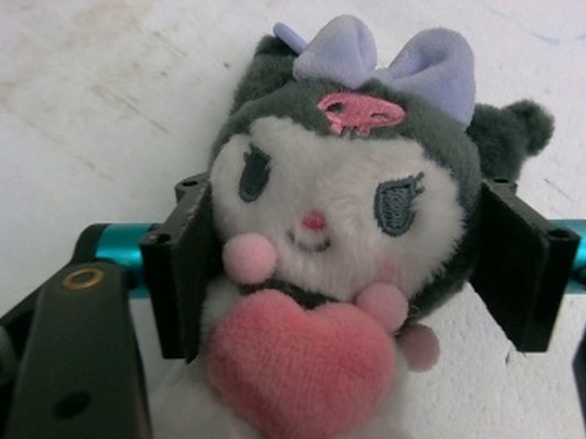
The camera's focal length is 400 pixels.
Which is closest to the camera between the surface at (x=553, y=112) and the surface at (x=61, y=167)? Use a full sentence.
Looking at the surface at (x=553, y=112) and the surface at (x=61, y=167), what sits nearer the lens is the surface at (x=61, y=167).

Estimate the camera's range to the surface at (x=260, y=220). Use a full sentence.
The estimated depth of the surface at (x=260, y=220) from the camera is 8.6 cm.

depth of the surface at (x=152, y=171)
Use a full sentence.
The surface at (x=152, y=171) appears at a camera distance of 12.4 cm.

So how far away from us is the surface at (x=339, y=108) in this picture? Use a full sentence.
Along the camera's viewing axis, the surface at (x=339, y=108) is 8.9 cm out.

